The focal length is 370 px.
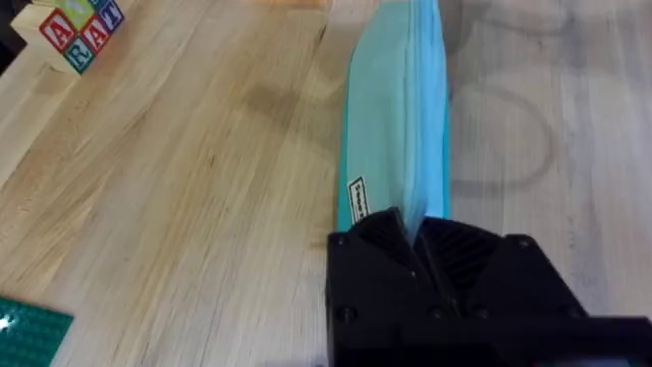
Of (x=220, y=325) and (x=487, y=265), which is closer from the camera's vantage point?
(x=487, y=265)

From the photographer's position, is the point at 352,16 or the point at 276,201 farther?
the point at 352,16

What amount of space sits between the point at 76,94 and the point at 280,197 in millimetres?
241

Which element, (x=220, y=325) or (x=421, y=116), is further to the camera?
(x=220, y=325)

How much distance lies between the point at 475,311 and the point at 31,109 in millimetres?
431

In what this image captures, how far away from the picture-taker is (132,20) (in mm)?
407

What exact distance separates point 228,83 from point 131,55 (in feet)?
0.382

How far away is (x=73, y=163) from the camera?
12.92 inches

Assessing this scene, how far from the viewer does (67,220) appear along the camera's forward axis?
30.3cm

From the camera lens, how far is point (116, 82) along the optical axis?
0.368m

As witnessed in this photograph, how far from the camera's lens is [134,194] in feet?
1.015

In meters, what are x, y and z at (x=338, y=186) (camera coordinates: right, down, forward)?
(0.012, -0.001, 0.289)

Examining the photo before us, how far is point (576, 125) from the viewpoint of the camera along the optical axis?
307 millimetres

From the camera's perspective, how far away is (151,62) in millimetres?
376

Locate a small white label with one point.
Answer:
(357, 202)

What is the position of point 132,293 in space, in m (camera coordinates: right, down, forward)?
(-0.140, 0.077, 0.272)

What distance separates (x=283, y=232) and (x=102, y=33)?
11.83 inches

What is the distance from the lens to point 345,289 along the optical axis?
0.113 meters
